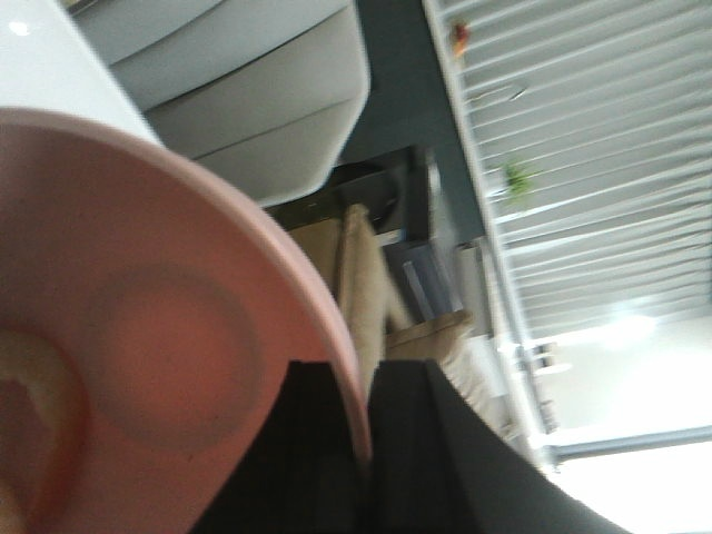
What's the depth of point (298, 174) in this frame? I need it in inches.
Estimated at 41.3 in.
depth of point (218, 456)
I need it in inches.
6.0 in.
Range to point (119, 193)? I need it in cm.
It's roughly 12.7 cm from the lens.
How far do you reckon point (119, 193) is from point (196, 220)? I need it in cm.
It comes to 1.8 cm.
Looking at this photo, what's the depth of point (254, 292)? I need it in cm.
It's about 14.1 cm away.
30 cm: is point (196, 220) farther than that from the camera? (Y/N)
N.
